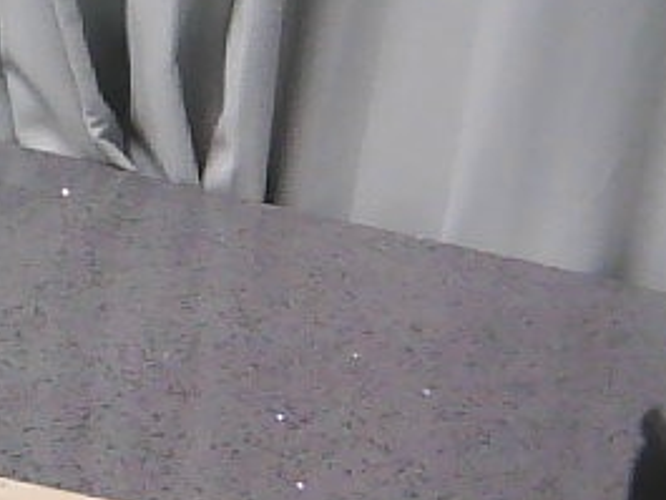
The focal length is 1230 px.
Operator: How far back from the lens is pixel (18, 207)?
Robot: 27.8 inches.
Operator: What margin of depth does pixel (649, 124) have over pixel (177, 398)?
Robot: 5.6 inches.
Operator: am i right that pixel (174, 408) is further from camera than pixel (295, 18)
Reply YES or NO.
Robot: NO.
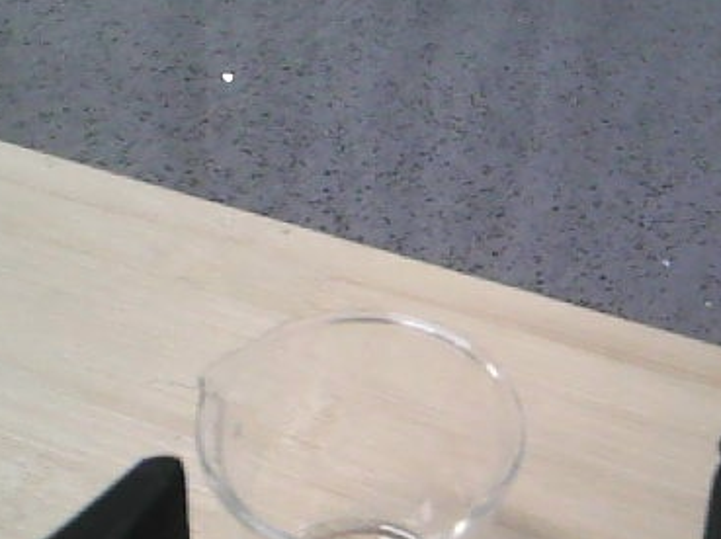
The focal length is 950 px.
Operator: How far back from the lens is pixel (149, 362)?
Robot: 9.3 inches.
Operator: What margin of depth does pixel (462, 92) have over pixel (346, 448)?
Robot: 6.6 inches.
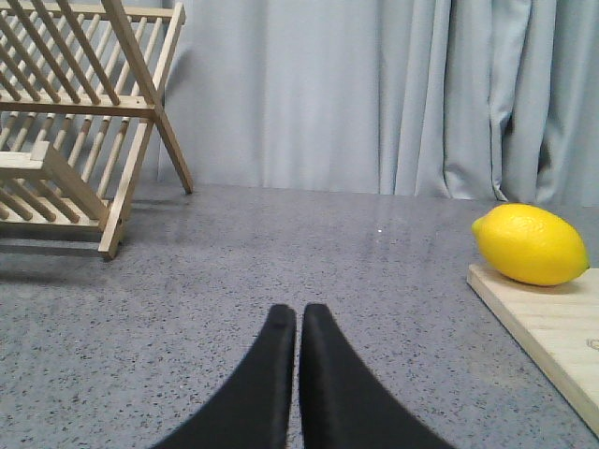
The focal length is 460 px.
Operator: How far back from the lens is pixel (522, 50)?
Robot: 27.1 inches.
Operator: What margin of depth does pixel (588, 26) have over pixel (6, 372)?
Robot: 15.5 inches.
